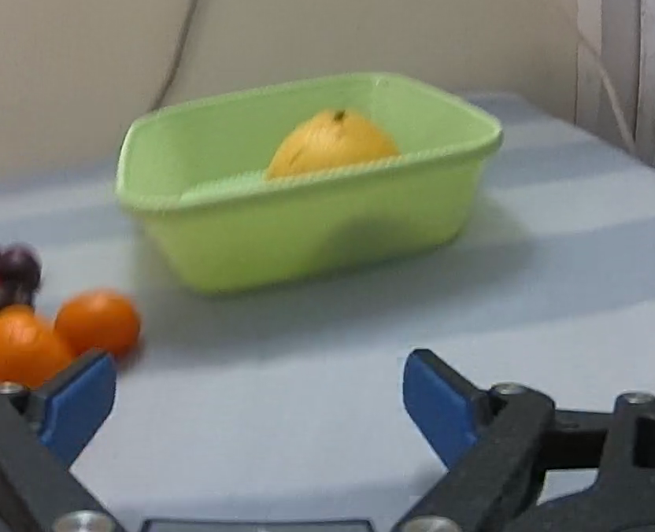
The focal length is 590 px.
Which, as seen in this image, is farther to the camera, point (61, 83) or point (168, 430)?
point (61, 83)

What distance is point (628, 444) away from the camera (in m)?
0.075

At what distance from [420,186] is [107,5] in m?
0.341

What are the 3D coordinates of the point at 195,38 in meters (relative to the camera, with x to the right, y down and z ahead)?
(-0.107, -0.188, 0.454)

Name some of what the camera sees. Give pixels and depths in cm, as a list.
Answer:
- green tub [311,227]: 23.6 cm

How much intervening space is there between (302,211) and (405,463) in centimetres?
10.6

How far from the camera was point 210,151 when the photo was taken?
365mm

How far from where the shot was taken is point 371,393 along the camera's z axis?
0.195m

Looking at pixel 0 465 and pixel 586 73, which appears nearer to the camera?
pixel 0 465

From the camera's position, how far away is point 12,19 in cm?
41.6

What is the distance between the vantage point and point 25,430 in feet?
0.245

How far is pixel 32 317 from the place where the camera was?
7.37 inches

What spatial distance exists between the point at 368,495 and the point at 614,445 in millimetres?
96

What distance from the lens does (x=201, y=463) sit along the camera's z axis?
17.4 cm

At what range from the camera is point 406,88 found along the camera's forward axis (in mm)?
341

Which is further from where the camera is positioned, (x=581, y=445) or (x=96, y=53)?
(x=96, y=53)

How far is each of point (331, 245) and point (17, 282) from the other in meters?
0.159

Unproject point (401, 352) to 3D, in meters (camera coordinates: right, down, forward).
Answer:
(0.027, 0.032, 0.211)
